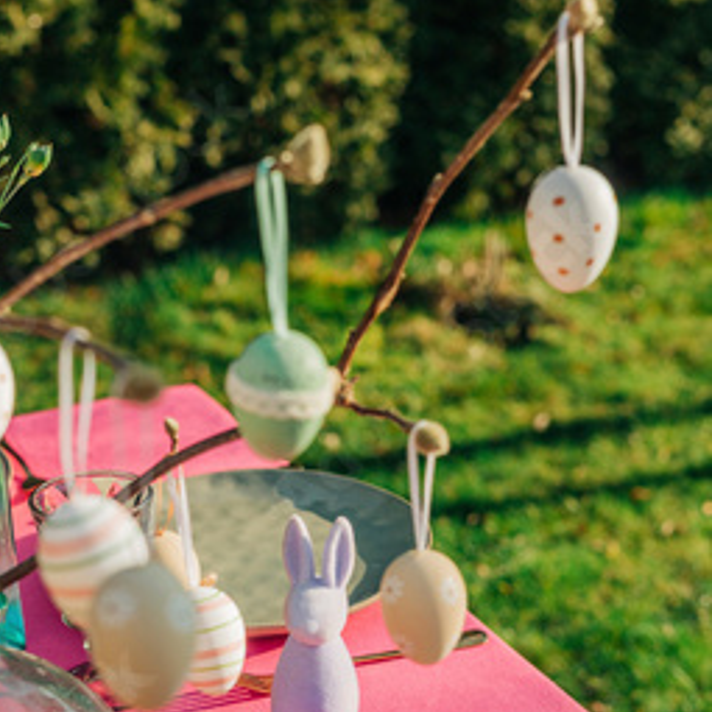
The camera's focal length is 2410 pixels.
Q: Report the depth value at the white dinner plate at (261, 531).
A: 173 centimetres.
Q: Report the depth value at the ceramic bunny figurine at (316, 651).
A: 142 centimetres.
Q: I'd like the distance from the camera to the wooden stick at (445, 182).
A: 126 centimetres.
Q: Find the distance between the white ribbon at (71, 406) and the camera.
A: 119 centimetres.
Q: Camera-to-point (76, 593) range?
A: 114 centimetres.
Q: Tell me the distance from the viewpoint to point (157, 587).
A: 113 centimetres.
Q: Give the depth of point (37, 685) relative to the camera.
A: 131 centimetres.
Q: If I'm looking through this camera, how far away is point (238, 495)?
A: 178 centimetres.
